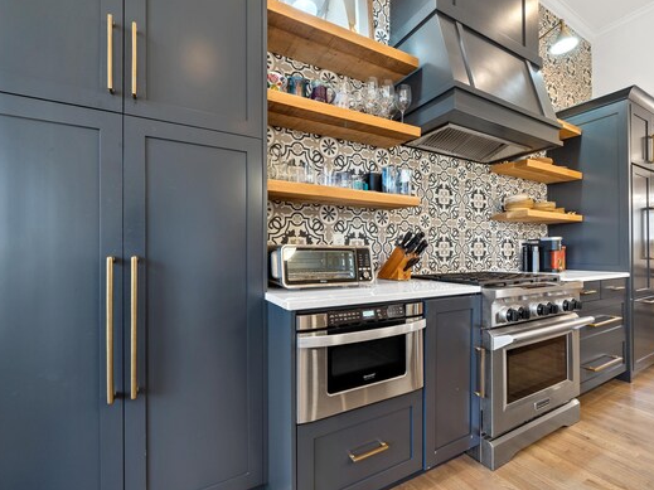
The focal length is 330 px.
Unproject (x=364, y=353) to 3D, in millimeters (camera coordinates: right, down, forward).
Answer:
(170, 475, 1414)

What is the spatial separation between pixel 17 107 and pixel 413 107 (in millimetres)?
1892

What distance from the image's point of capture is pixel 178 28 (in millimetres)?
1338

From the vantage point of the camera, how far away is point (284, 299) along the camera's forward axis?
129 cm

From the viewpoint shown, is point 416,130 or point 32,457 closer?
point 32,457

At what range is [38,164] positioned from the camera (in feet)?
3.69

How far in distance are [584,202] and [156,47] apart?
367 centimetres

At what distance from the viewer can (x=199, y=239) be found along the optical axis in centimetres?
135

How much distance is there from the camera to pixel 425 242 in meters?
2.01

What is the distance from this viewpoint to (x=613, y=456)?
1.66 m

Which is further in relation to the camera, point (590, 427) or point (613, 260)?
point (613, 260)

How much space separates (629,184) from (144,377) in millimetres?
3812

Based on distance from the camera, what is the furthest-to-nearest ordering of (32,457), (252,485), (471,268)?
1. (471,268)
2. (252,485)
3. (32,457)

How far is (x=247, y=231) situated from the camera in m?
1.46

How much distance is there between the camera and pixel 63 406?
115cm

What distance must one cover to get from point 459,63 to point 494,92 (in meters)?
0.33

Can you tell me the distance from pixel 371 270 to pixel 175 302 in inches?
36.5

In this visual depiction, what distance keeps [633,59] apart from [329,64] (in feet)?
12.5

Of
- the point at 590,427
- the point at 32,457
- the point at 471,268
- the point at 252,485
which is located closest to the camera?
the point at 32,457

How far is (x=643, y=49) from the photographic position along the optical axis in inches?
132

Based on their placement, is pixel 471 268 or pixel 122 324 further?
pixel 471 268

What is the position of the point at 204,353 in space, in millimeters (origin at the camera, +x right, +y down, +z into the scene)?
(-491, 441, 1356)

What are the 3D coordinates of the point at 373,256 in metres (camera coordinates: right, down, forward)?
(0.33, 0.08, 2.22)
